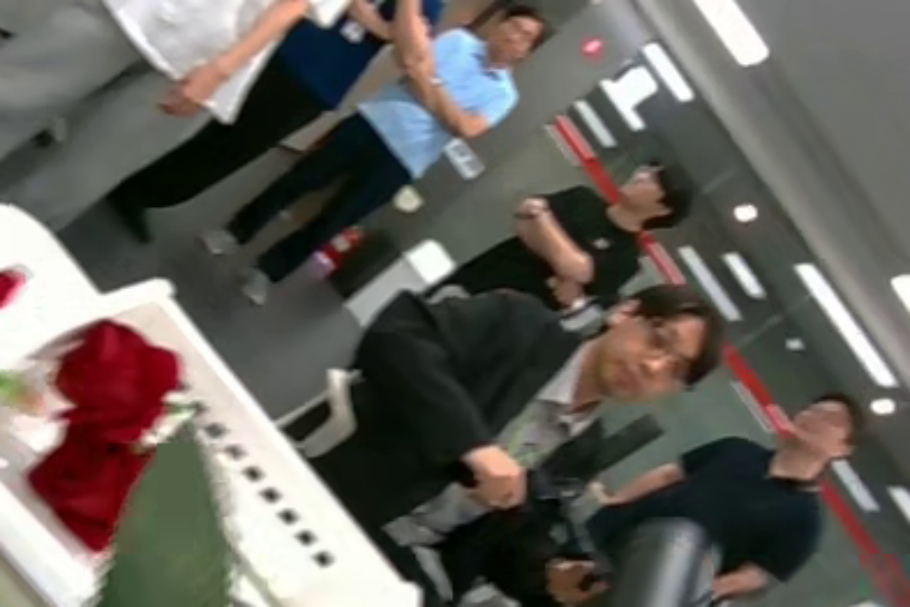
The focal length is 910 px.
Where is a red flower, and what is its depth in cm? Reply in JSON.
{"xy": [114, 384], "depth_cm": 60.3}
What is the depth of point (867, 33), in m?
3.775
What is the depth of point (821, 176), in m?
4.710
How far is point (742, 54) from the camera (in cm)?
464.3
